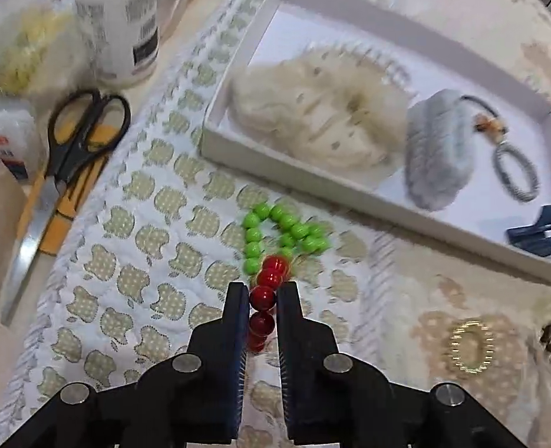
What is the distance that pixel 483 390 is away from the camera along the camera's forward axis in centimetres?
20.4

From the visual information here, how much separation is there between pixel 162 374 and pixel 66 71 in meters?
0.223

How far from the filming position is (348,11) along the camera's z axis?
0.302 m

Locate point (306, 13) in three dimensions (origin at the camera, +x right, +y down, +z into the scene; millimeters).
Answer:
(31, -202, 307)

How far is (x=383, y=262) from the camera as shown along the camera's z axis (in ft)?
0.741

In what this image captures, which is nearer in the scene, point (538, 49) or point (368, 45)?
point (368, 45)

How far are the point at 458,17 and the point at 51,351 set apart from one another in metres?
0.556

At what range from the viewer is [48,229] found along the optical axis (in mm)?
186

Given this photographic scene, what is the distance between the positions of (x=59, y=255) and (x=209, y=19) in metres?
0.236

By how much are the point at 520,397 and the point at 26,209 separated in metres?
0.369

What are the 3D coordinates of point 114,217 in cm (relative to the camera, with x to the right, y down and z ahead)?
(-9.3, -0.3, 19.5)

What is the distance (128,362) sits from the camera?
0.562 feet

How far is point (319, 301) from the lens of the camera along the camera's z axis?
0.683ft

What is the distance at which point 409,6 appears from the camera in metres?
0.365

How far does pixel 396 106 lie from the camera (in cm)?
23.3

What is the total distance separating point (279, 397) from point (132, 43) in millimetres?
236

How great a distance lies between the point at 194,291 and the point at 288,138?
10.4 cm

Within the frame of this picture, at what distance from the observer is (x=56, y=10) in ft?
0.591

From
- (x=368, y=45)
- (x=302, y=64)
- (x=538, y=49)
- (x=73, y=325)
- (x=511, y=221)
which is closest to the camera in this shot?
(x=73, y=325)

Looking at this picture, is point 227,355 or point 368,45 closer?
point 227,355

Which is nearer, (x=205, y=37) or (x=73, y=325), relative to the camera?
(x=73, y=325)

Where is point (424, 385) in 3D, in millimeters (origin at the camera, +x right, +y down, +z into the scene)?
(94, 103, 199)

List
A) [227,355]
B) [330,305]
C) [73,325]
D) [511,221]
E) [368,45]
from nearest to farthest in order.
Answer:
[227,355] < [73,325] < [330,305] < [511,221] < [368,45]
